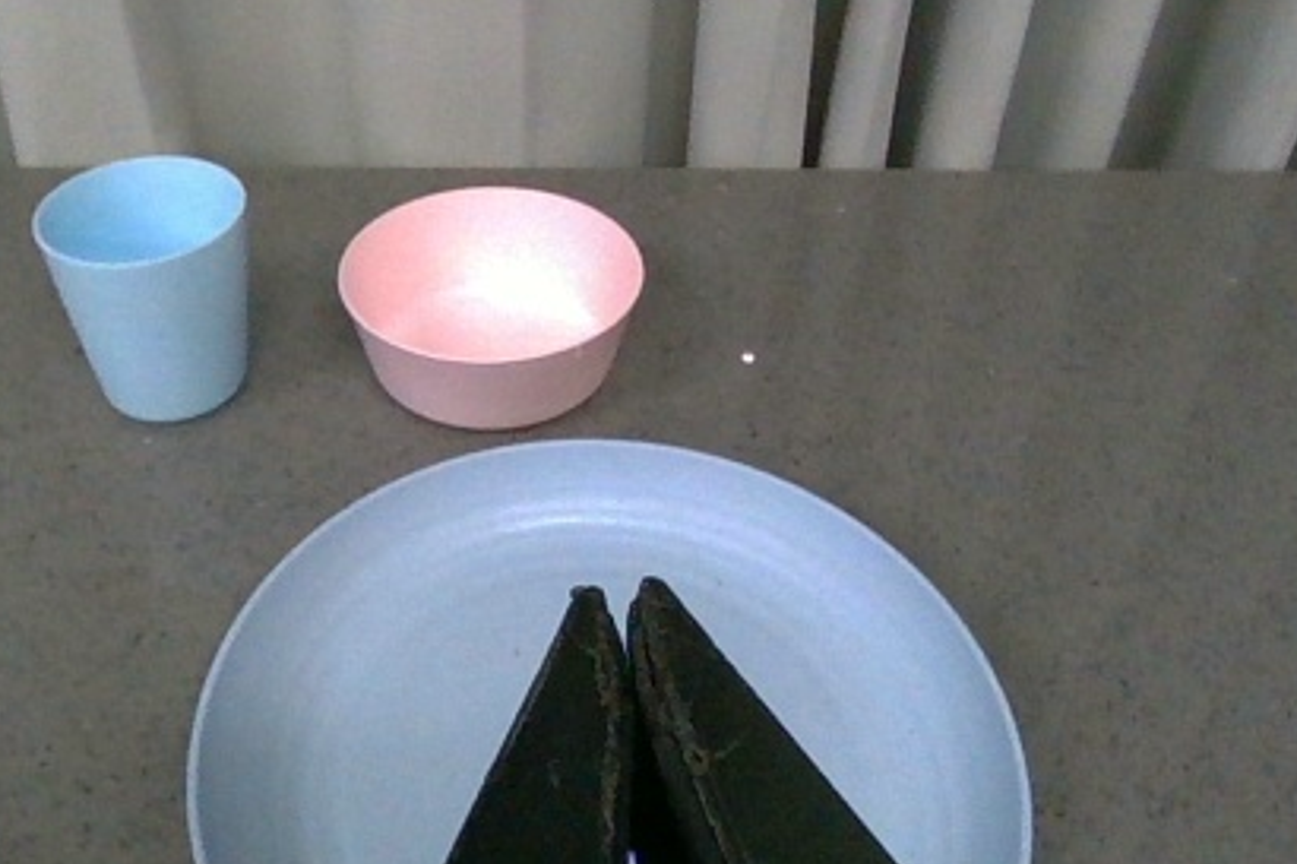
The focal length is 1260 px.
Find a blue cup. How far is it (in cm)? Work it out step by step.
Location: (153, 210)
Endpoints: (137, 160), (144, 419)
Span in the image = sqrt((144 - 137)^2 + (419 - 160)^2) = 259 px
Actual span: about 10.2 cm
Depth = focal length * actual span / span in the image = 1260 * 10.2 / 259 = 49.6 cm
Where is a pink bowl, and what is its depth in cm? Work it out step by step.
Location: (491, 295)
Endpoints: (349, 308), (631, 308)
Span in the image = 631 - 349 = 282 px
Actual span: about 11.1 cm
Depth = focal length * actual span / span in the image = 1260 * 11.1 / 282 = 49.6 cm
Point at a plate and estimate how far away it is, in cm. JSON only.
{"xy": [371, 675], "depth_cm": 38.4}
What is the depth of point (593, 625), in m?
0.09
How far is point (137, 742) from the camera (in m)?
0.37
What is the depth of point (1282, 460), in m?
0.48
